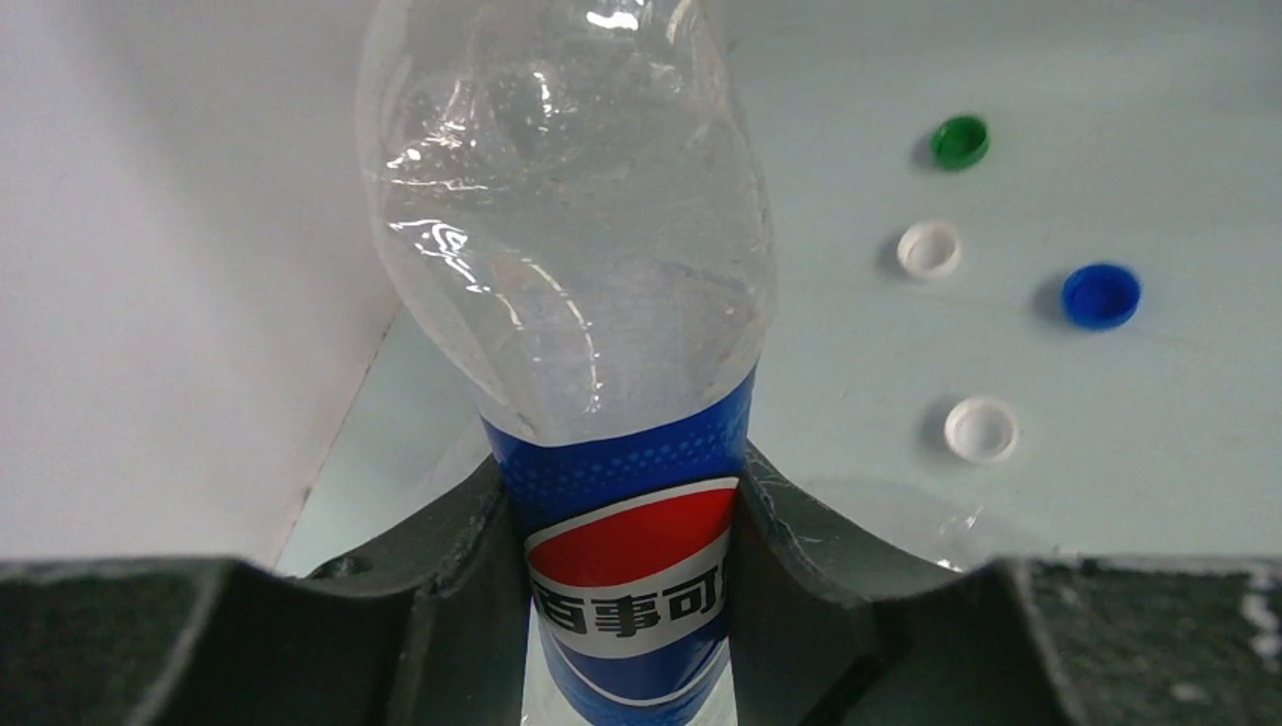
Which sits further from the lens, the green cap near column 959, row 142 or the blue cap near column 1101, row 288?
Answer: It's the green cap.
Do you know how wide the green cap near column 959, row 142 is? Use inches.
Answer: Close to 1.1 in.
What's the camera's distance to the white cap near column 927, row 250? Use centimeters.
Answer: I'd estimate 35.9 cm.
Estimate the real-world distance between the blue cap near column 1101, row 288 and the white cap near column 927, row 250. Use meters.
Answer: That's roughly 0.085 m.
